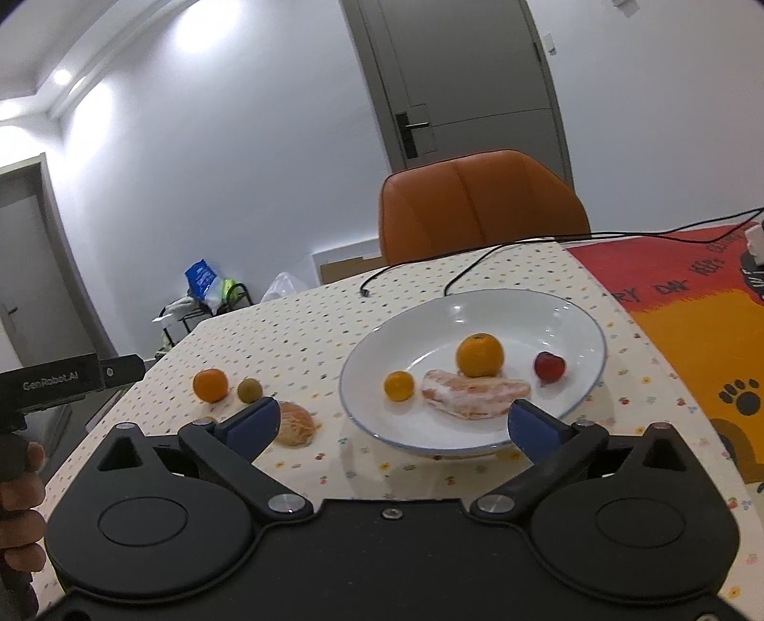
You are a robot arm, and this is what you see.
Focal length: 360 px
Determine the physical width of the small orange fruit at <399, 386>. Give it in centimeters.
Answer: It's about 2.5 centimeters across.
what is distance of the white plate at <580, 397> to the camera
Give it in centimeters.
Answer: The white plate at <580, 397> sits about 18.5 centimeters away.
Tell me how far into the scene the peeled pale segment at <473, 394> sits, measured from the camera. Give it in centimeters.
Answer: Close to 24.0 centimeters.
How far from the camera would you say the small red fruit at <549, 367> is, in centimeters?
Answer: Maybe 24.4 centimeters.
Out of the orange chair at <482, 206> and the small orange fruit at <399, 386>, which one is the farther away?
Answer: The orange chair, I'd say.
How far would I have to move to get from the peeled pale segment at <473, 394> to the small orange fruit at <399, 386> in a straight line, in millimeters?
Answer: About 65 millimeters, straight-line.
